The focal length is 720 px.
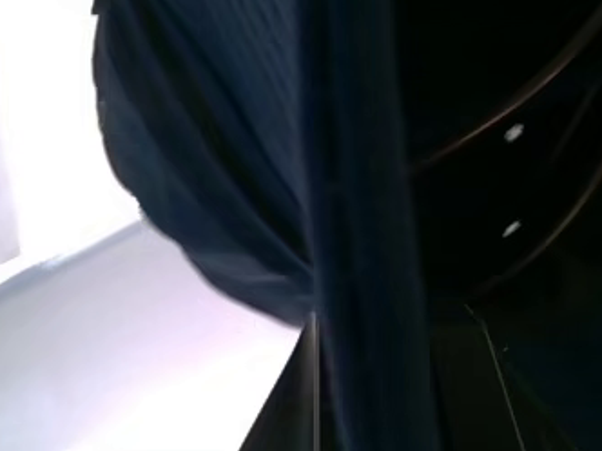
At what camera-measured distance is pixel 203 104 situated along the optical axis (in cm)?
14.0

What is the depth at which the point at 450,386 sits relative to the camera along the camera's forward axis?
0.237ft

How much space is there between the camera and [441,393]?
71 mm

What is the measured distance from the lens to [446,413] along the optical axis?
7.0 cm

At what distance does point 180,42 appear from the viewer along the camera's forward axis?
13.9 cm

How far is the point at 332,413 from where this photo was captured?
70mm

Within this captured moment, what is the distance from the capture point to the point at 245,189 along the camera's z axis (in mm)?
137

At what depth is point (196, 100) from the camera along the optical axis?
14.1 centimetres
